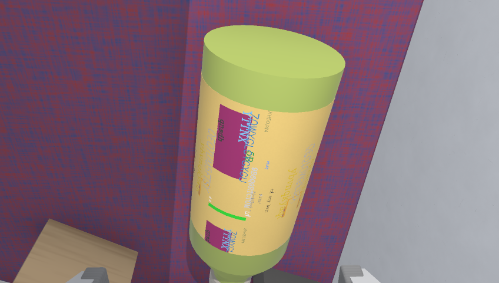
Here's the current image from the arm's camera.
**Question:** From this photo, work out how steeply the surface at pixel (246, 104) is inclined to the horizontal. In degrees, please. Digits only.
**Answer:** 21

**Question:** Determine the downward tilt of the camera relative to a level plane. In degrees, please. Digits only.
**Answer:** 55

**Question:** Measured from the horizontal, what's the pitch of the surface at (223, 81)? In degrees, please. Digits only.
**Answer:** 43

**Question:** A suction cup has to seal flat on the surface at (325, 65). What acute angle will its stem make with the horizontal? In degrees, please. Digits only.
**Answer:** 0

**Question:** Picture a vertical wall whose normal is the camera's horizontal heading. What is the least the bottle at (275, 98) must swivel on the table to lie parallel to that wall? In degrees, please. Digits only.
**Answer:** 81

